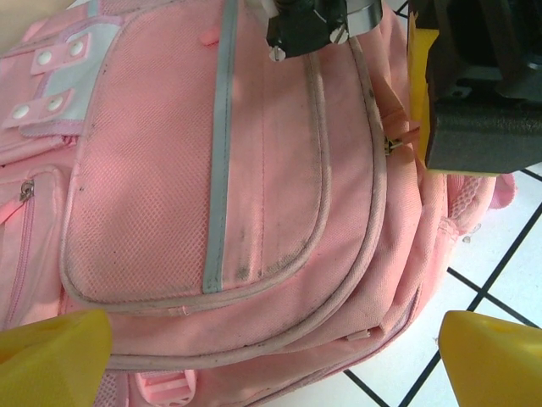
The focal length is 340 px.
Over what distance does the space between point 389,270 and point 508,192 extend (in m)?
0.142

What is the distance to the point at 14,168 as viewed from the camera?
233 millimetres

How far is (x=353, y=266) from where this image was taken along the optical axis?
0.499ft

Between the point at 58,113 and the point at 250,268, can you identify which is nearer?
the point at 250,268

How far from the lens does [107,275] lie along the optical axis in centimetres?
16.2

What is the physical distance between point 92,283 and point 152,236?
0.036 m

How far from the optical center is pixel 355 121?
0.571ft

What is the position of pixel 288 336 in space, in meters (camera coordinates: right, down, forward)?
(0.008, 0.058, 0.149)

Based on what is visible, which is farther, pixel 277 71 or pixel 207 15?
pixel 207 15

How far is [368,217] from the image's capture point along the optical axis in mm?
157

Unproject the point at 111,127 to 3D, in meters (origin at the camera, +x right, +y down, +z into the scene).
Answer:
(-0.098, -0.048, 0.206)

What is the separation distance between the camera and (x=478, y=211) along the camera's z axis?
195 millimetres

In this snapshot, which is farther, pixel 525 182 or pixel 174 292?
pixel 525 182

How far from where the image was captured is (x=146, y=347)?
5.97 inches

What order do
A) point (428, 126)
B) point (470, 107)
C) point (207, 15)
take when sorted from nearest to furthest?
point (470, 107) < point (428, 126) < point (207, 15)

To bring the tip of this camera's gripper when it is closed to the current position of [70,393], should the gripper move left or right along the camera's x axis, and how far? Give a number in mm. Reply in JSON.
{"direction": "left", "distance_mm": 46}

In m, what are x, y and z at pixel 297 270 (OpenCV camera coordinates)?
(0.012, 0.029, 0.148)

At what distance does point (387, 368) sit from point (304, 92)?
0.184 meters

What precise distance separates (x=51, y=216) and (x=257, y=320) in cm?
14.6

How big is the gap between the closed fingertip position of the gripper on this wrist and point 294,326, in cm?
6.0

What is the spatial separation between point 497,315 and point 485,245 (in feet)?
0.158

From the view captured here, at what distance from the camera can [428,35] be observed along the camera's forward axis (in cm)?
13.5

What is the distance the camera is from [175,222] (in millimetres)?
166

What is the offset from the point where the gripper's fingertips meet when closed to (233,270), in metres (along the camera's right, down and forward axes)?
(-0.017, -0.005, 0.054)

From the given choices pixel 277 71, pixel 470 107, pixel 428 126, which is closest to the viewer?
pixel 470 107

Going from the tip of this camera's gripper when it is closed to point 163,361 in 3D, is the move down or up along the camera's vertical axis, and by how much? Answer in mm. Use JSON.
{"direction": "down", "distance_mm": 36}
